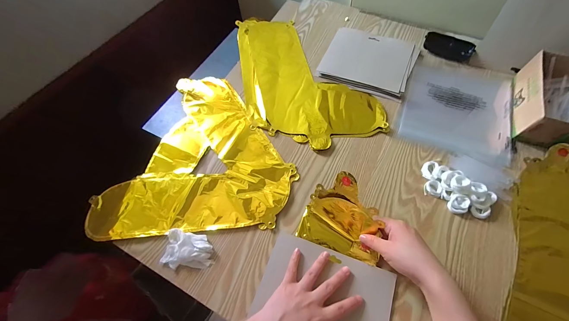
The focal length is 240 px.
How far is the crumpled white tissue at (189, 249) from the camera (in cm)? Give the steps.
Endpoints: (159, 261), (212, 261)
Physical size: about 8.6 cm
Apparent size = 212 - 159 = 53 px
Depth = focal length * physical size / apparent size = 240 * 8.6 / 53 = 38.9 cm
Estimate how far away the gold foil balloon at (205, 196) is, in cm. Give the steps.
Endpoints: (89, 200), (287, 200)
Physical size: about 40.8 cm
Apparent size = 287 - 89 = 198 px
Depth = focal length * physical size / apparent size = 240 * 40.8 / 198 = 49.5 cm
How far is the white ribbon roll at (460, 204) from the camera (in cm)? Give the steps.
Endpoints: (446, 204), (470, 204)
Physical size: about 4.0 cm
Apparent size = 470 - 446 = 24 px
Depth = focal length * physical size / apparent size = 240 * 4.0 / 24 = 40.0 cm
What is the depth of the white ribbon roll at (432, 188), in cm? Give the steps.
Endpoints: (423, 188), (442, 188)
Physical size: about 3.4 cm
Apparent size = 442 - 423 = 19 px
Depth = focal length * physical size / apparent size = 240 * 3.4 / 19 = 42.9 cm
